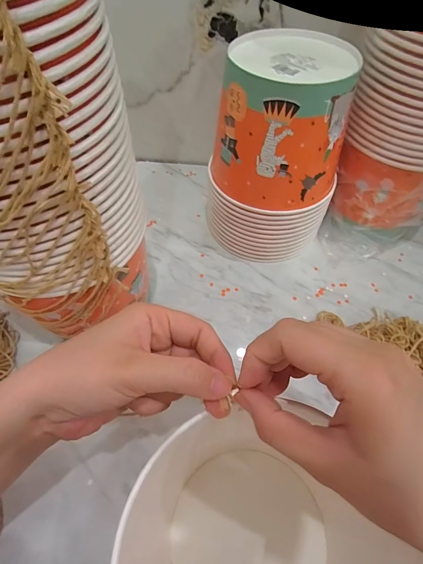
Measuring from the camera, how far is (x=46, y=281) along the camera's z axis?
24.3cm

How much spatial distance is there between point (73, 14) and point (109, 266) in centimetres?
16.1

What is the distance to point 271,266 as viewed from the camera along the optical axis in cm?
44.6

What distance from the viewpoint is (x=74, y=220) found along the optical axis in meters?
0.216

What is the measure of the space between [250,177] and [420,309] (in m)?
0.273

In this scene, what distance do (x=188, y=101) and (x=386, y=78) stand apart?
0.928ft

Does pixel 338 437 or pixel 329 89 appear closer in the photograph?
pixel 338 437

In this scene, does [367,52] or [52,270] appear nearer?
[52,270]

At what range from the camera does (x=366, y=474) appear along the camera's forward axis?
0.456 feet

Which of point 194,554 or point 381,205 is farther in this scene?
point 381,205

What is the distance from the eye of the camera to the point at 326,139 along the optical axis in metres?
0.325

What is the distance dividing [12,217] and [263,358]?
165 mm

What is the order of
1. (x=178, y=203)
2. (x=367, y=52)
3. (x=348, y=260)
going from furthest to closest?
(x=178, y=203) → (x=348, y=260) → (x=367, y=52)

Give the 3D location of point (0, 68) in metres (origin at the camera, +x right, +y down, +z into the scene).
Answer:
(-0.090, -0.091, 0.138)

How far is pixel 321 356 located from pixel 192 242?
0.345 metres

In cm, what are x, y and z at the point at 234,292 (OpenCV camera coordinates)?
(3.0, 1.4, 42.4)

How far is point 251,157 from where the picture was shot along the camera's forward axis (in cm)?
34.2

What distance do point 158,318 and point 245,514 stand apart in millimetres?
202

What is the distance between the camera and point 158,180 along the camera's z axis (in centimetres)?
54.7

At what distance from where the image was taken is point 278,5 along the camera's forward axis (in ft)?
1.294

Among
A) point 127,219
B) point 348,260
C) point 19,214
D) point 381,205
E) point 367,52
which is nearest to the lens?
point 19,214

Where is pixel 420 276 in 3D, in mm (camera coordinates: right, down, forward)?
(282, -7, 437)

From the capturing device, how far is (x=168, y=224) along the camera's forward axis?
493 millimetres
